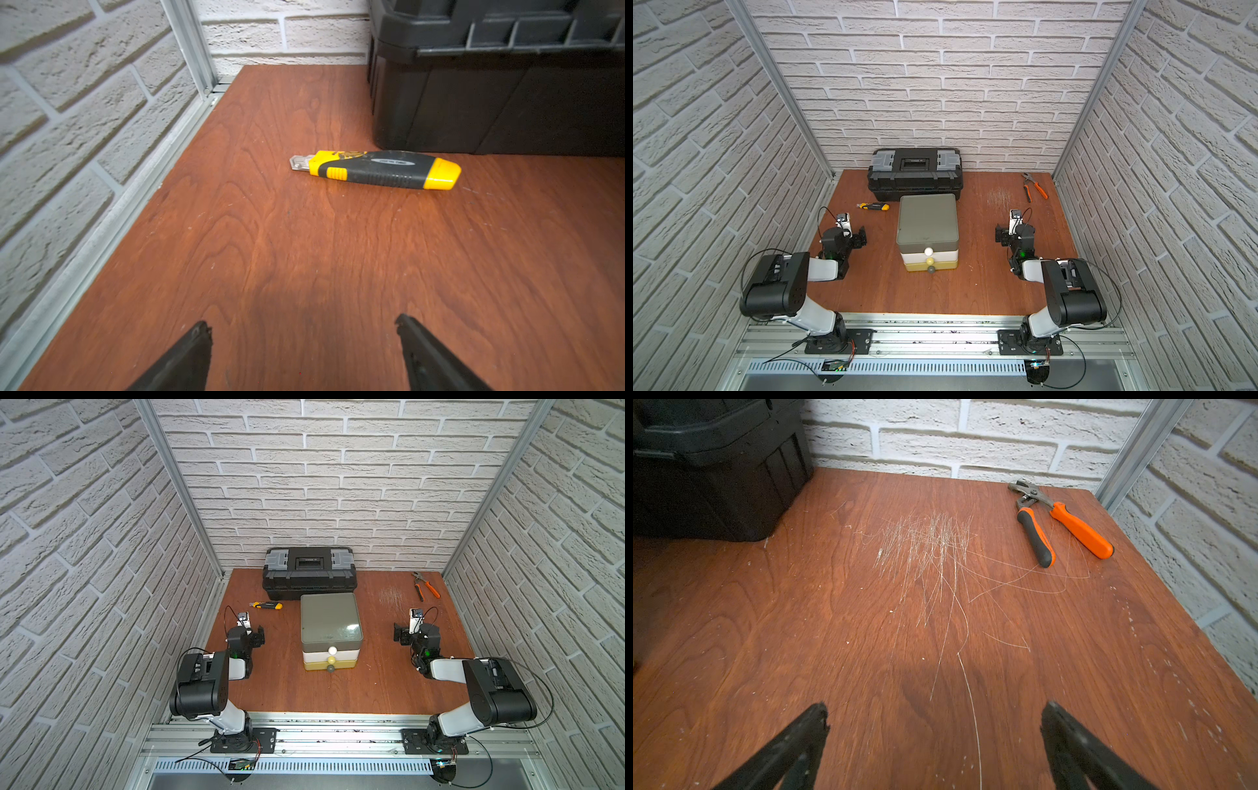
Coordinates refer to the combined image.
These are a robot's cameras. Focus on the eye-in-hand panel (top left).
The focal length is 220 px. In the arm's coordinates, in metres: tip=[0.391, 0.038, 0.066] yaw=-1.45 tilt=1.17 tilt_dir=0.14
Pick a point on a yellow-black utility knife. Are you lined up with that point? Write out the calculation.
Yellow-black utility knife: pixel (376, 168)
Where the gripper would land if it went straight down: (314, 348)
Gap right in the picture: about 0.062 m
Gap up in the picture: about 0.128 m
Picture right, in the arm's axes = (cos(yaw), sin(yaw)) = (cos(-1.45), sin(-1.45)) = (0.121, -0.993)
Picture up, in the arm's axes = (-sin(yaw), cos(yaw)) = (0.993, 0.121)
Move = gap right * picture right + gap up * picture up = 0.062 * (0.121, -0.993) + 0.128 * (0.993, 0.121) = (0.135, -0.046) m
New position = tip + move = (0.391, 0.038) + (0.135, -0.046) = (0.526, -0.008) m
Distance to move = sqrt(0.135^2 + (-0.046)^2) = 0.143 m
Lined up (within 0.02 m)? 0.143 >= 0.02, so no
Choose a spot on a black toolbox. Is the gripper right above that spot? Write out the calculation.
Black toolbox: pixel (490, 84)
Where the gripper would land if it went straight down: (314, 348)
Gap right in the picture: about 0.144 m
Gap up in the picture: about 0.151 m
Picture right, in the arm's axes = (cos(yaw), sin(yaw)) = (cos(-1.45), sin(-1.45)) = (0.121, -0.993)
Picture up, in the arm's axes = (-sin(yaw), cos(yaw)) = (0.993, 0.121)
Move = gap right * picture right + gap up * picture up = 0.144 * (0.121, -0.993) + 0.151 * (0.993, 0.121) = (0.167, -0.125) m
New position = tip + move = (0.391, 0.038) + (0.167, -0.125) = (0.558, -0.087) m
Distance to move = sqrt(0.167^2 + (-0.125)^2) = 0.209 m
Lined up (within 0.02 m)? 0.209 >= 0.02, so no
